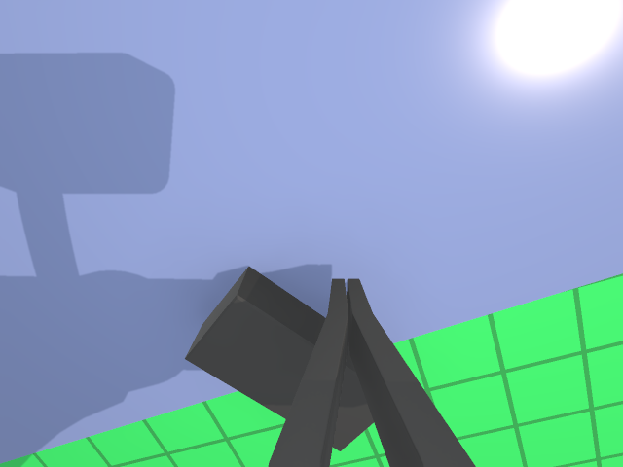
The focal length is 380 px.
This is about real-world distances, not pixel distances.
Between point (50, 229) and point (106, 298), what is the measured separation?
0.117ft

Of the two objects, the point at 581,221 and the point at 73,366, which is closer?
the point at 581,221

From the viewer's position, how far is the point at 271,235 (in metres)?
0.150

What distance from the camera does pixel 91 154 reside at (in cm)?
14.0

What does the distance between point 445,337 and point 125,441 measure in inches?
6.65

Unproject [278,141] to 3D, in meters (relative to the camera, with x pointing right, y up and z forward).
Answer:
(-0.012, 0.033, 0.136)

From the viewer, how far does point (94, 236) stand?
15.3cm

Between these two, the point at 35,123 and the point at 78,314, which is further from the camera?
the point at 78,314

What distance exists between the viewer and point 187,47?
12.6 cm

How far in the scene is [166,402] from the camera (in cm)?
18.4

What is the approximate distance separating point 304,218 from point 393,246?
37 mm

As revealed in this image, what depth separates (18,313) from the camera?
6.63 inches

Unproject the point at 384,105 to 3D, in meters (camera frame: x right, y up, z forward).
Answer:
(0.025, 0.044, 0.130)

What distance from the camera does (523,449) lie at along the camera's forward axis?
18.8 centimetres

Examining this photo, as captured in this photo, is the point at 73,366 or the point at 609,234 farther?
the point at 73,366

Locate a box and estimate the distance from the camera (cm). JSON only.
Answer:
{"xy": [272, 351], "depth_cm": 14.1}

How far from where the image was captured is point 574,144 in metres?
0.133
